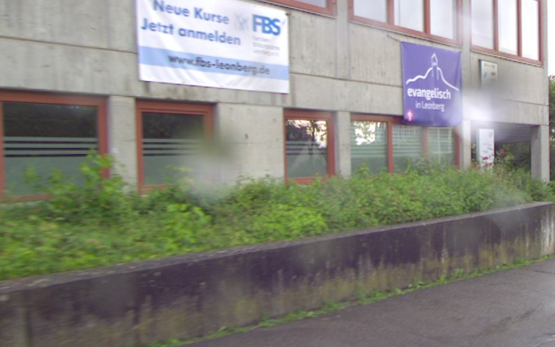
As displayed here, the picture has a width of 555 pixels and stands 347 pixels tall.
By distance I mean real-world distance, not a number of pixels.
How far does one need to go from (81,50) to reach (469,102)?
814cm

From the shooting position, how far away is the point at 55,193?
564 cm

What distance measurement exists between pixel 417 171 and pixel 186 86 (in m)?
3.62

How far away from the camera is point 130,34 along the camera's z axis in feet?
24.7

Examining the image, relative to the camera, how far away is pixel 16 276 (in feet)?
14.9

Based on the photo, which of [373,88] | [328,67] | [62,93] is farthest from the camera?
[373,88]

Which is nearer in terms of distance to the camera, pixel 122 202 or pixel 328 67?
pixel 122 202

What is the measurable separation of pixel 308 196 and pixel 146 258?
2.35 meters

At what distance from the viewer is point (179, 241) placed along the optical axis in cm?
561

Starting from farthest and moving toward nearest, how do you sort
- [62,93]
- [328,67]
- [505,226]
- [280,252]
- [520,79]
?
[520,79], [328,67], [505,226], [62,93], [280,252]

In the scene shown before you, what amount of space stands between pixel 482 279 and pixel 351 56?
172 inches

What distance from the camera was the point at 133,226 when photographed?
19.1 feet

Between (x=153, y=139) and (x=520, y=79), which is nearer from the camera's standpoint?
(x=153, y=139)

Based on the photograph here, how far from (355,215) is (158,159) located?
2.65 meters

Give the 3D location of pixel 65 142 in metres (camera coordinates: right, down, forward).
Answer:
(-2.34, -0.33, 7.17)

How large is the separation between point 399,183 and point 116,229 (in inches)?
155

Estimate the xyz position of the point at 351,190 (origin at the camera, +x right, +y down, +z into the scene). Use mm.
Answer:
(927, 200, 7450)

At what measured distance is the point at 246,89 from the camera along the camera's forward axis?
8.59 meters

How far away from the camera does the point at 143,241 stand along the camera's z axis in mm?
5411

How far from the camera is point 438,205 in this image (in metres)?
7.85

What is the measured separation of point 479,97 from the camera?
12.6 meters

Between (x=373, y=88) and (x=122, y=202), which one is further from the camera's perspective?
(x=373, y=88)

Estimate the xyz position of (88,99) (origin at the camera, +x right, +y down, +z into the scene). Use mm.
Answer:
(-2131, -811, 7287)
